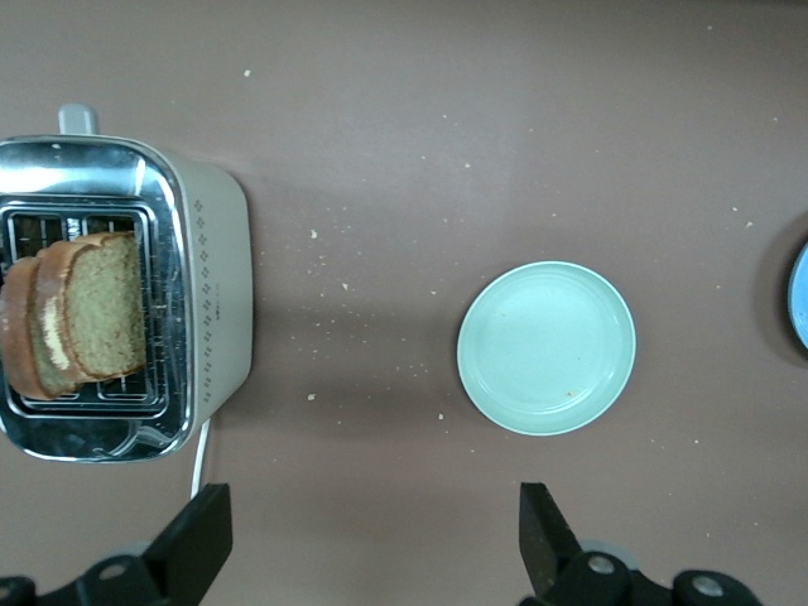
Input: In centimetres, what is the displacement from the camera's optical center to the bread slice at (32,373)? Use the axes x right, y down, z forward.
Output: (-25.1, 4.3, 32.4)
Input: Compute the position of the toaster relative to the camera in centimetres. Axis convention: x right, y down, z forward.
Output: (-23.8, -8.8, 34.3)
